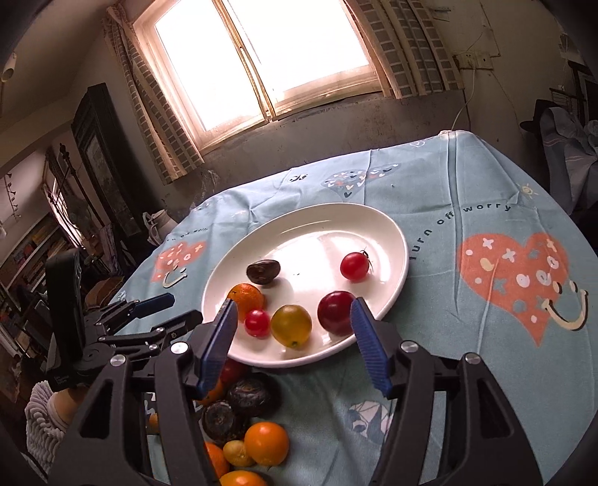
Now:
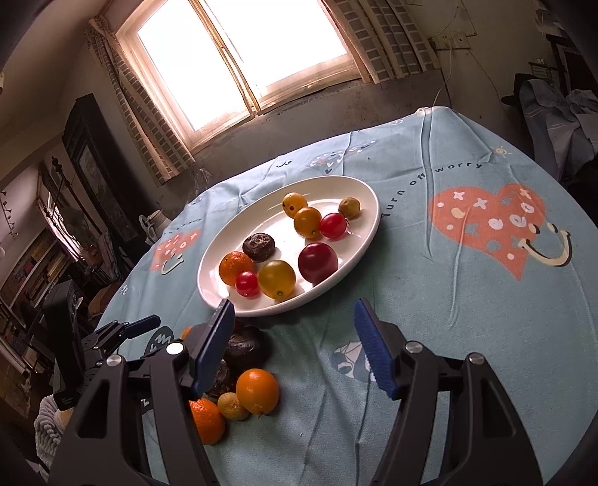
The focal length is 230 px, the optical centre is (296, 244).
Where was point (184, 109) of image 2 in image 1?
[197, 108]
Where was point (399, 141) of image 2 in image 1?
[424, 168]
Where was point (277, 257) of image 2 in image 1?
[291, 295]
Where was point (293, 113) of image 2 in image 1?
[308, 121]
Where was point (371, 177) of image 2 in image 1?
[395, 209]
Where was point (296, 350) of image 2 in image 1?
[309, 403]
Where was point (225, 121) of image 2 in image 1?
[238, 124]
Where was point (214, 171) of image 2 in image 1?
[223, 174]
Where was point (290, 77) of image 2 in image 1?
[309, 85]
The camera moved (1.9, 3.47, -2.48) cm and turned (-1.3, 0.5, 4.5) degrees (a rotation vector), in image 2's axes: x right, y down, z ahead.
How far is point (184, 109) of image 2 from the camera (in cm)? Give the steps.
Match in image 1: (197, 108)
Lens distortion: too large to triangulate
Depth by eye ≈ 111.1 cm
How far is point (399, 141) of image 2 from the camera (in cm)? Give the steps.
Match in image 1: (424, 168)
Lens distortion: too large to triangulate
Depth by eye ≈ 37.6 cm
